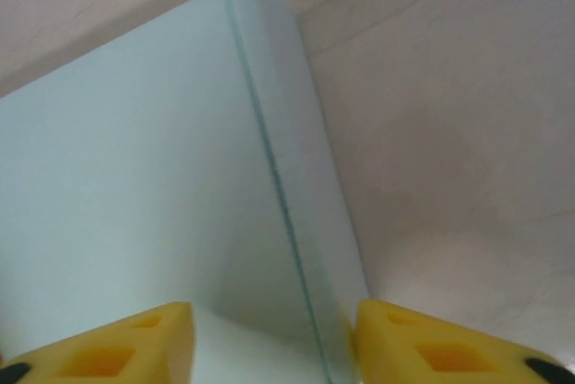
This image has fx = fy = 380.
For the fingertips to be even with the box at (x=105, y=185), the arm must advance 1.3 inches.
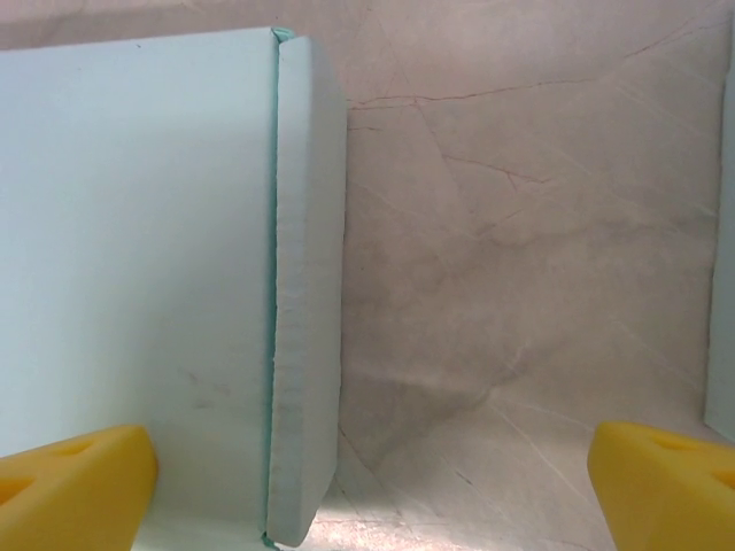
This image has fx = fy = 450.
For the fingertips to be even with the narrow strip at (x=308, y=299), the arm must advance 0.5 inches.
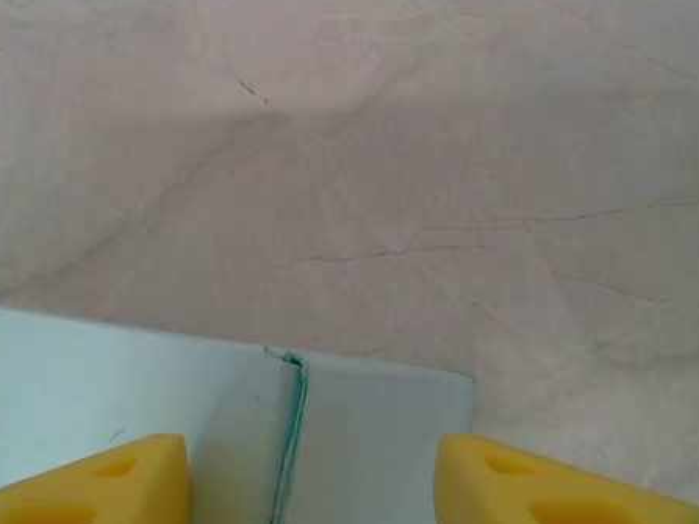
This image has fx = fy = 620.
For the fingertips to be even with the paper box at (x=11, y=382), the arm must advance 1.1 inches.
